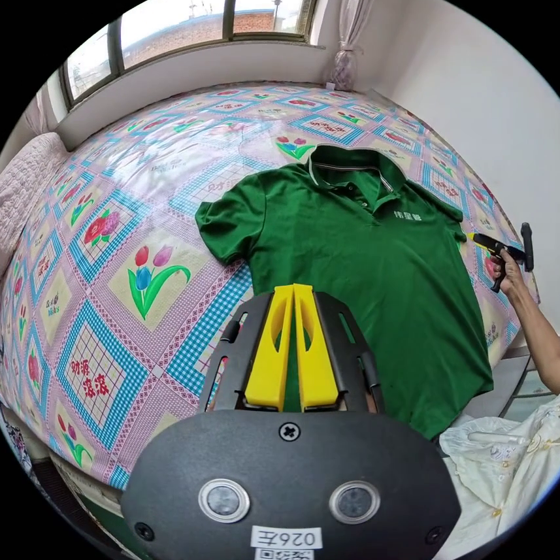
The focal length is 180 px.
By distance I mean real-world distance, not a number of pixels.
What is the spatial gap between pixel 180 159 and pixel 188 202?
25.5 cm

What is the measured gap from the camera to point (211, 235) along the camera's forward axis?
1.203 feet

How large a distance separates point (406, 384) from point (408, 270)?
255mm

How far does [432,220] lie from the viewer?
439mm

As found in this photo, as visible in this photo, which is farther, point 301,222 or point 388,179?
point 388,179

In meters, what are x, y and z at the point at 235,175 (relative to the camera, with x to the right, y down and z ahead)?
(-0.129, -0.295, 0.469)

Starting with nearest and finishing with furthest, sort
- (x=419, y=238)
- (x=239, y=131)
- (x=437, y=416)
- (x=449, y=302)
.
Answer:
(x=437, y=416) → (x=449, y=302) → (x=419, y=238) → (x=239, y=131)

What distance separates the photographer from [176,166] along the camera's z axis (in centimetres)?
49.1

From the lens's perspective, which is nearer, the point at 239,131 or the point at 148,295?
the point at 148,295

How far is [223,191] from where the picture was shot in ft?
1.45

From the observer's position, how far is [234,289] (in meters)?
0.33

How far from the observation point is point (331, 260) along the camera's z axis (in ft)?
1.18

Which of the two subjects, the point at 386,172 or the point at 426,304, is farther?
the point at 386,172

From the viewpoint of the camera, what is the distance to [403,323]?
0.32 m

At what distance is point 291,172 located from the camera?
0.45 m

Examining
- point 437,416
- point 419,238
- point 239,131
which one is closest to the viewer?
point 437,416

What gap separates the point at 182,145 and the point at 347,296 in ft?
2.57

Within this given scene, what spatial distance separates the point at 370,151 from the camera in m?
0.46

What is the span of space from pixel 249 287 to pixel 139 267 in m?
0.27

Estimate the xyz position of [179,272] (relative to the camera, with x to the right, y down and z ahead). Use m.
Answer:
(-0.204, -0.017, 0.344)

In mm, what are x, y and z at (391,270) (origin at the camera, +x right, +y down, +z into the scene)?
(248, -23, 361)

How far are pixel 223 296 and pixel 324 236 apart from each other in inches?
9.46

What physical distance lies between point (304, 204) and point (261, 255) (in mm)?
173
